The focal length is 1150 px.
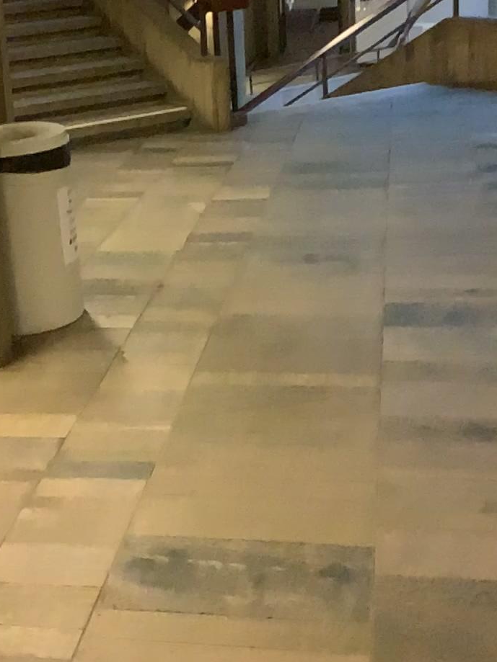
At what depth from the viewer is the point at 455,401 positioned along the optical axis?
11.5 ft

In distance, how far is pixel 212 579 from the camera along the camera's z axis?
268cm

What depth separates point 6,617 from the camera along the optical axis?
2.58 m

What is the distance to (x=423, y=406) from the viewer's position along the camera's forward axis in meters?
3.49

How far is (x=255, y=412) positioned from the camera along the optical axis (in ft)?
11.5

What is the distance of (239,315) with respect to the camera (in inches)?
168

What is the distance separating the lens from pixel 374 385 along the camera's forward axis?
3.65 meters
